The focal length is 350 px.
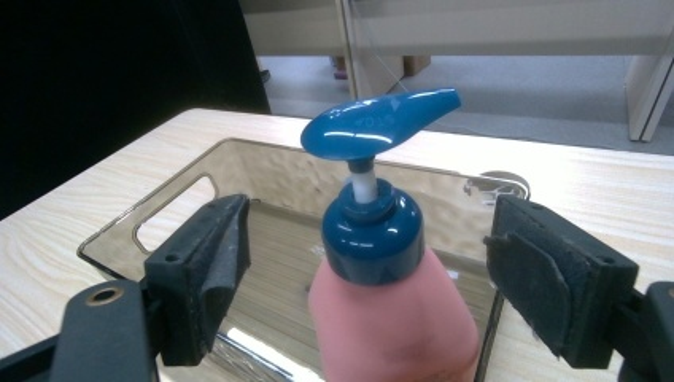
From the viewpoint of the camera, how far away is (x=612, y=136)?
4.517 feet

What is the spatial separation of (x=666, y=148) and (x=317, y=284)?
5.482ft

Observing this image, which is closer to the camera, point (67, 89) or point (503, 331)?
point (503, 331)

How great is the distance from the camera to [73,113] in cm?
93.9

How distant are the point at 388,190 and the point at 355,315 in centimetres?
4.8

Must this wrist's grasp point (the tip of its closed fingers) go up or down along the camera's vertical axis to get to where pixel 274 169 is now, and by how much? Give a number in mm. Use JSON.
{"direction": "up", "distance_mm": 26}

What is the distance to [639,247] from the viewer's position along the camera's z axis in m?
0.25

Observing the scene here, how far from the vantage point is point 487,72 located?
2.04m

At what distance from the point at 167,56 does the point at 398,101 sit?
132.5cm

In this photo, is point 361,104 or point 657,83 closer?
point 361,104

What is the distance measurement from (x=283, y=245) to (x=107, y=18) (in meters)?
1.05

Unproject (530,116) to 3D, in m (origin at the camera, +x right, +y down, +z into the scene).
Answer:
(0.900, -0.343, 1.599)

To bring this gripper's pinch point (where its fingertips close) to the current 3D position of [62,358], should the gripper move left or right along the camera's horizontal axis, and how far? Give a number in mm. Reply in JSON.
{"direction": "left", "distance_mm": 47}

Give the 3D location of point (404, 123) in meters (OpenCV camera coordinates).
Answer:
(0.019, -0.019, 0.099)

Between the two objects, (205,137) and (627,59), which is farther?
(627,59)

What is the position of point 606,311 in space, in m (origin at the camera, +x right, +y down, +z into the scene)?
(0.052, 0.023, 0.066)

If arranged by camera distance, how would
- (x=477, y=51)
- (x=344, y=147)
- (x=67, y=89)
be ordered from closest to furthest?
(x=344, y=147) < (x=67, y=89) < (x=477, y=51)

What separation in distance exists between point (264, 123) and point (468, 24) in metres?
1.18

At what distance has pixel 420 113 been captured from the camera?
0.328 feet

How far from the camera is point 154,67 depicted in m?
1.15

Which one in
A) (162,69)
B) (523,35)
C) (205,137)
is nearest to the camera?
(205,137)

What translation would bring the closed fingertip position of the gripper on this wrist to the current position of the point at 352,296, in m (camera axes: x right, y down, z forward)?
(-0.003, 0.032, 0.014)

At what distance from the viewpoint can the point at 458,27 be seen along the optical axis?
4.536ft

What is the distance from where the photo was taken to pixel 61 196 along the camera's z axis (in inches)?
18.24

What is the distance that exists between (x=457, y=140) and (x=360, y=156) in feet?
1.09

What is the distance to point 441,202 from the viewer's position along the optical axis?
251 mm

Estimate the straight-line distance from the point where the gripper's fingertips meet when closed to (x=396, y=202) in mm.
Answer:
15
